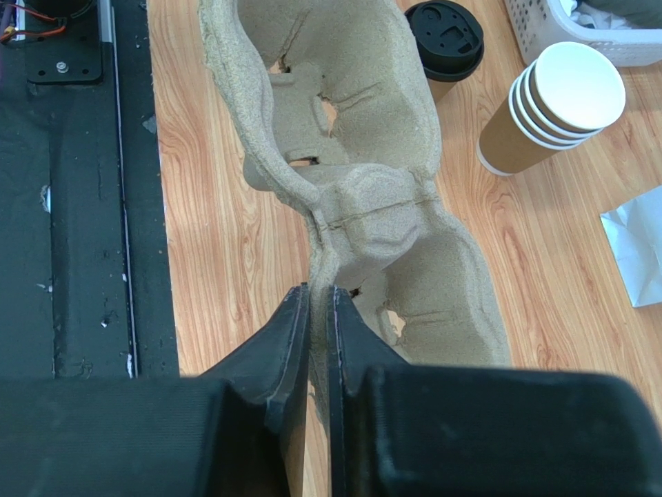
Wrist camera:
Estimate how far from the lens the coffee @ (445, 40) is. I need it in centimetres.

Approx. 42.1 centimetres

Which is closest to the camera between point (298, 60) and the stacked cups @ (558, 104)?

Point (298, 60)

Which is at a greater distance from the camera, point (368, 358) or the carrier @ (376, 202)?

The carrier @ (376, 202)

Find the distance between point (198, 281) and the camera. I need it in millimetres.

Approx. 415 millimetres

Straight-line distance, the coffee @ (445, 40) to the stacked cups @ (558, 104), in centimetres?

Approx. 11.9 centimetres

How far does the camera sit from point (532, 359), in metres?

Approx. 0.462 metres

